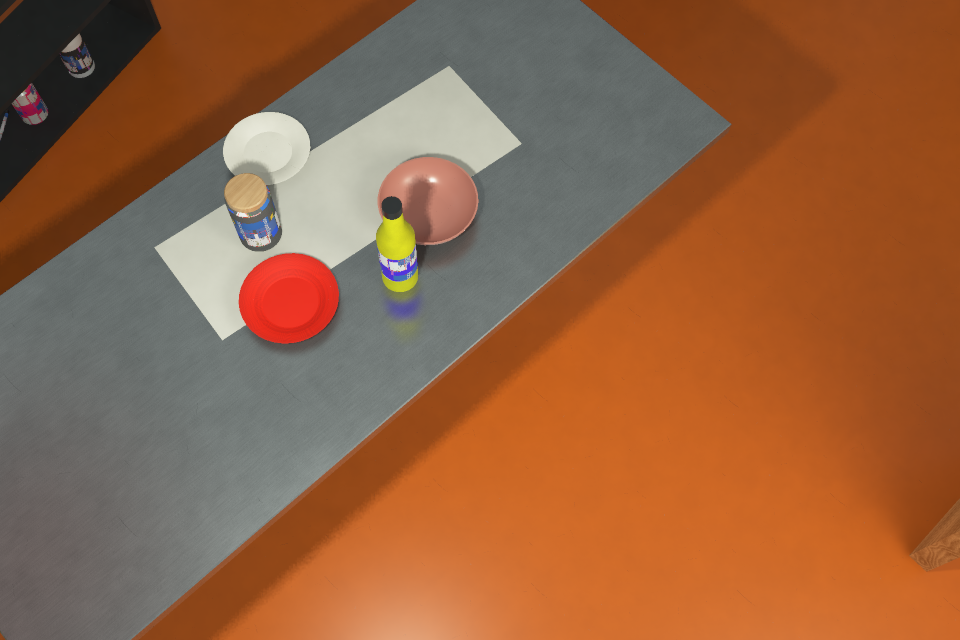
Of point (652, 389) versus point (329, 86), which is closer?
point (329, 86)

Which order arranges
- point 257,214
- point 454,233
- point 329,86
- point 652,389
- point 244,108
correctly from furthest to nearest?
point 244,108
point 652,389
point 329,86
point 454,233
point 257,214

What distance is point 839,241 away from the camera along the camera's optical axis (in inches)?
97.85

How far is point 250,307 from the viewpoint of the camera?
1.657 meters

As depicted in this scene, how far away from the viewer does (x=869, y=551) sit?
2181mm

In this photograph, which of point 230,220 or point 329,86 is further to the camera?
point 329,86

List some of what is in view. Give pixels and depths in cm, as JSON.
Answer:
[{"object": "bottle", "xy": [396, 247], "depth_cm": 155.4}]

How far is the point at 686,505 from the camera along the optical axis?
7.265 ft

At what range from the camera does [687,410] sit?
2.303 metres

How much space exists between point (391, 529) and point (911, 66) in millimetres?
1811

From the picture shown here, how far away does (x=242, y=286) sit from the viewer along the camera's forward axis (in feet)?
5.455

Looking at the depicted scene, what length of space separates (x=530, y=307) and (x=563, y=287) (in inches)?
3.74

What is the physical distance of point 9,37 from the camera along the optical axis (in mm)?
2413

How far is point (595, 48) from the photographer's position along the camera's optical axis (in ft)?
6.228

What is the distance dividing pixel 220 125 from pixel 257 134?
2.777 feet

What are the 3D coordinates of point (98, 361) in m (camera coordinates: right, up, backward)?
(-0.607, -0.066, -1.630)

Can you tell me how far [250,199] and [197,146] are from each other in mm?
1064

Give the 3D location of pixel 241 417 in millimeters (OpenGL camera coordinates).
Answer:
(-372, -152, -1596)
